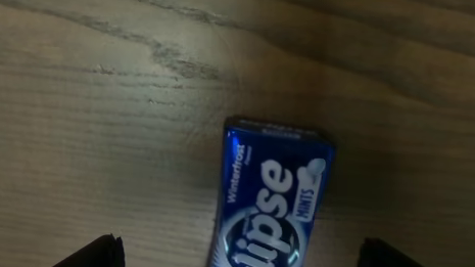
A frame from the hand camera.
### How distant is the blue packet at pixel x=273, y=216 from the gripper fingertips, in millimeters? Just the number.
17

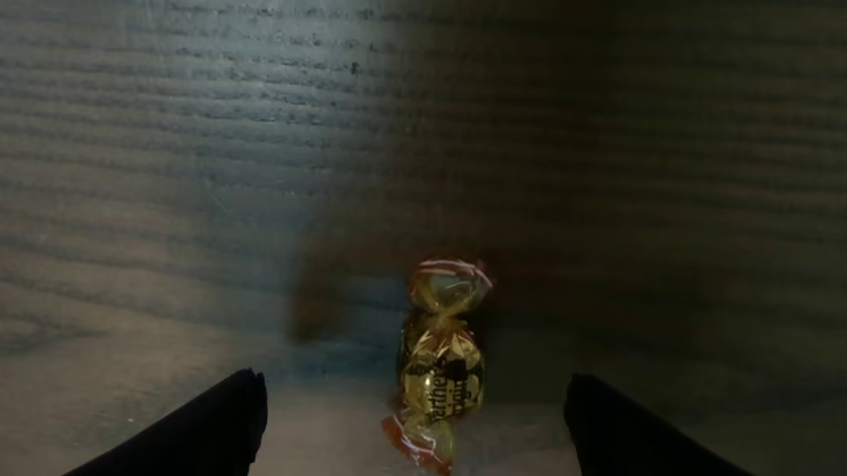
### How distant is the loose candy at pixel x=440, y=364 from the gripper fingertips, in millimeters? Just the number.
5

